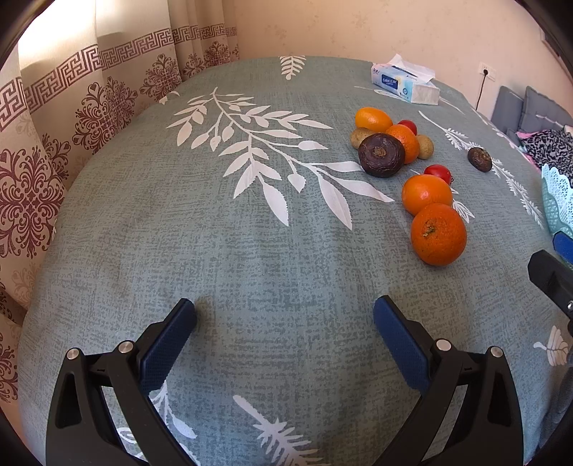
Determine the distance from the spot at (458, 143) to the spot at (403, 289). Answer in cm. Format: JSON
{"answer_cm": 27.1}
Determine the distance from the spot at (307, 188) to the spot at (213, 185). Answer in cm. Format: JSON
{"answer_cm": 7.7}
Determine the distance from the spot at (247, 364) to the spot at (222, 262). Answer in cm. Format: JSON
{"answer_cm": 6.2}
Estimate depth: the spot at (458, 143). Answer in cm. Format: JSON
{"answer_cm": 22.5}
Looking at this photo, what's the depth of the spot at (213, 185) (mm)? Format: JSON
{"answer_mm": 175}
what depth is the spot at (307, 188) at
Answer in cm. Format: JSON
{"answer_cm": 16.9}
